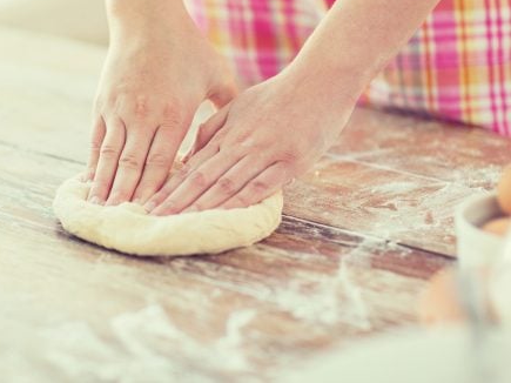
the pizza dough seen at (163,228) end-to-end length - 0.20 metres
depth to the pizza dough seen at (163,228) - 1.48 metres
camera depth of the egg seen at (441,300) - 1.19 metres
